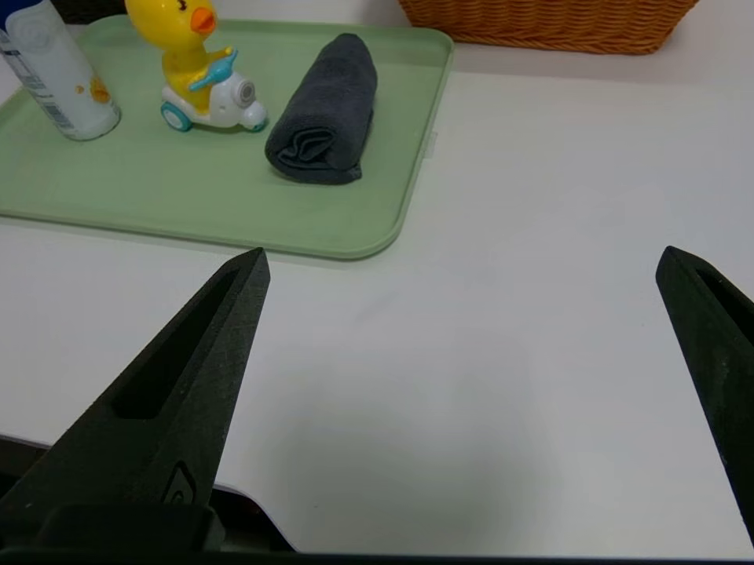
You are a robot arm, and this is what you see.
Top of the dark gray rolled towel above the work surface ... 6 cm
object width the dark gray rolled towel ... 6 cm
